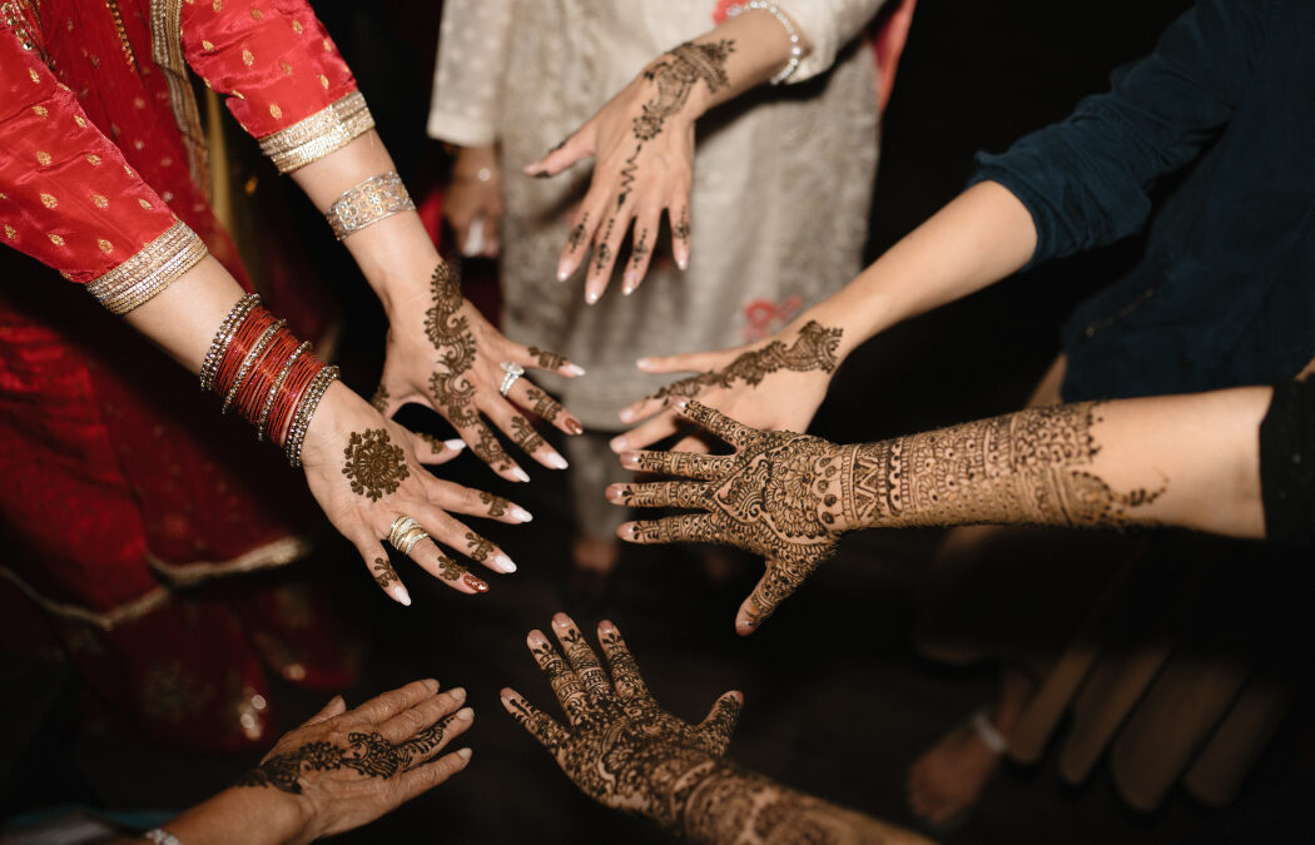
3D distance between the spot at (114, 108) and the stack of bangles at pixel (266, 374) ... 15.0 cm
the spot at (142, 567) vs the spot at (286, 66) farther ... The spot at (142, 567)
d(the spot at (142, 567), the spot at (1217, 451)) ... 57.4 cm
